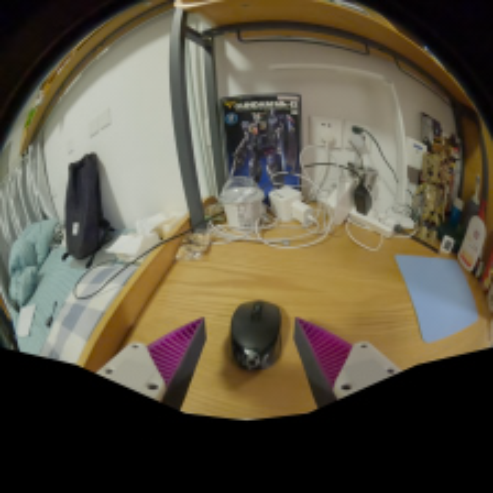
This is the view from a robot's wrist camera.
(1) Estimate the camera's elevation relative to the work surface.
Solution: 22.8 cm
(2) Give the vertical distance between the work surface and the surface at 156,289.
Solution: 0.0 cm
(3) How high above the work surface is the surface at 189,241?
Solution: 2.1 cm
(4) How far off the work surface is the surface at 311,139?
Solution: 18.0 cm
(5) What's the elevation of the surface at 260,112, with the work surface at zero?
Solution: 25.6 cm
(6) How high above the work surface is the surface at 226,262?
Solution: 0.0 cm
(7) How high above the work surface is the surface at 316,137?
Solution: 18.7 cm
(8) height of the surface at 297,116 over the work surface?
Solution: 24.4 cm
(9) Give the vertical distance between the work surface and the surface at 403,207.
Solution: 4.2 cm
